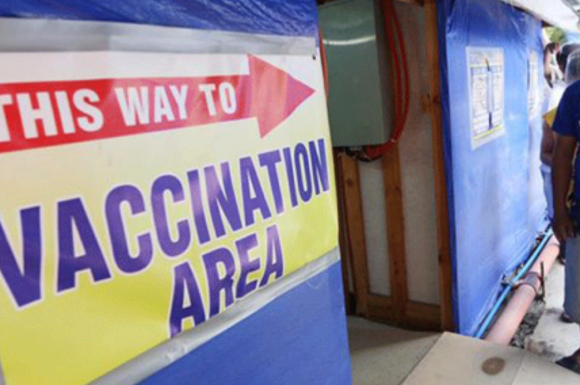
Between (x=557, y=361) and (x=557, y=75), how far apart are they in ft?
10.7

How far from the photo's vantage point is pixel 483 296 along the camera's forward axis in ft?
8.87

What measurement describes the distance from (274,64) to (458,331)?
74.9 inches

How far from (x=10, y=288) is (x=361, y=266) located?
2269mm

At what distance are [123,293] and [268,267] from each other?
1.28ft

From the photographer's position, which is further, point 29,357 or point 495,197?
point 495,197

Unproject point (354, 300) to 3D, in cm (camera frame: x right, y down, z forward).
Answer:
(41, 68, 283)

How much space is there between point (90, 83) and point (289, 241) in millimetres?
616

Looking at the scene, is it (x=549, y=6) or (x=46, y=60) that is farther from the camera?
(x=549, y=6)

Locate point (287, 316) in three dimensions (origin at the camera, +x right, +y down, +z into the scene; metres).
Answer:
(-0.01, 0.33, 1.21)

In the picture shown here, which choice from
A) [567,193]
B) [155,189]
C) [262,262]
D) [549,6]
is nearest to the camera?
[155,189]

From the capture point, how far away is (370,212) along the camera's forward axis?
2654 millimetres

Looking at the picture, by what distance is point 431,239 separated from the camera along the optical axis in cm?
244

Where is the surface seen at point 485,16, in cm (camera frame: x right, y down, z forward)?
(114, -102, 262)

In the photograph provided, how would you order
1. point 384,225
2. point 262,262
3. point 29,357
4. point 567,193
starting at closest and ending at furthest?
point 29,357 → point 262,262 → point 567,193 → point 384,225

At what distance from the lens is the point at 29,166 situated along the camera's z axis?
2.23 feet

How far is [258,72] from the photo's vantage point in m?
1.08

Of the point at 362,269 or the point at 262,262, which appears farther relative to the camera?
the point at 362,269

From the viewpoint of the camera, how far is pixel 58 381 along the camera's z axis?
2.39 feet

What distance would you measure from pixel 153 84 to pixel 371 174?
6.17 feet

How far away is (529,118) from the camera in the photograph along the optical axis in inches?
142

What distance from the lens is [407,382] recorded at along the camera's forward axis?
2015 mm

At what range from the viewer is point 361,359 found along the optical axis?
230 centimetres
